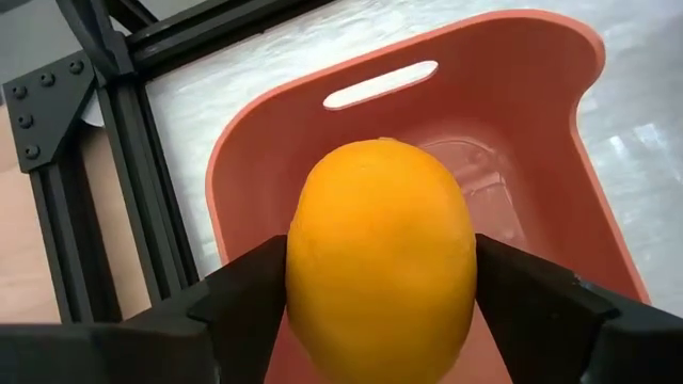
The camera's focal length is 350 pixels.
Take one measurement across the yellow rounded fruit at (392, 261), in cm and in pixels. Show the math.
Real span ≈ 5.0 cm
Edge pixels: (287, 261), (475, 261)
Span in pixels = 475 − 287 = 188 px
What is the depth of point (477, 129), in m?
0.19
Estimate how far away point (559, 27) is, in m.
0.12
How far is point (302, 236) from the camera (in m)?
0.09
